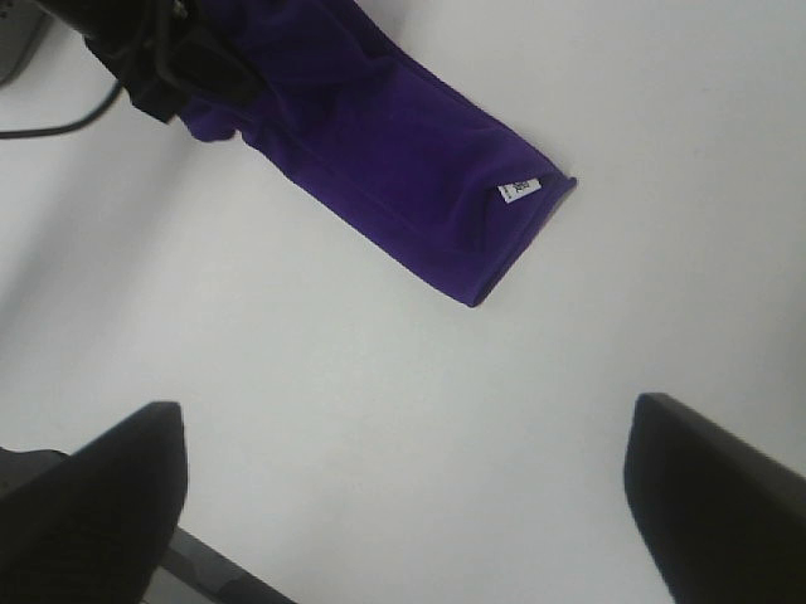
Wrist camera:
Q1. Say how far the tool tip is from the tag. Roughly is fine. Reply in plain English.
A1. 30 cm in a straight line.

